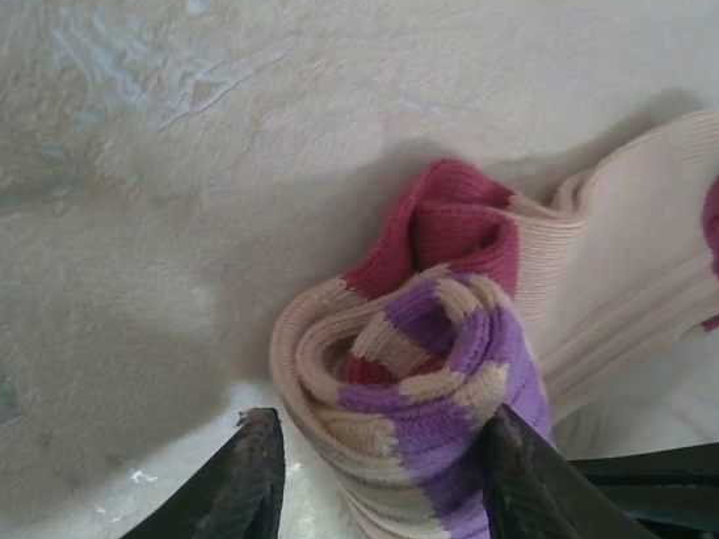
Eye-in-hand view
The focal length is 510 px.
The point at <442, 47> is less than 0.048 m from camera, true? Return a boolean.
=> False
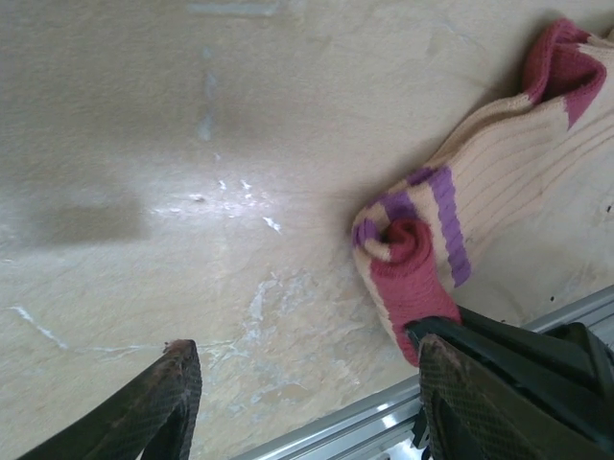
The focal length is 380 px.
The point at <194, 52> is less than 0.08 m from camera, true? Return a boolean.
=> False
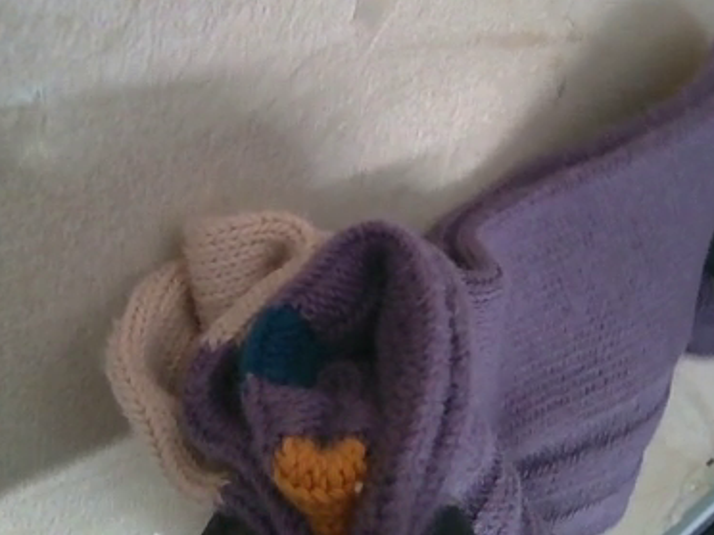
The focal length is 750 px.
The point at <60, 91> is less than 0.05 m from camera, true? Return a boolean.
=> False
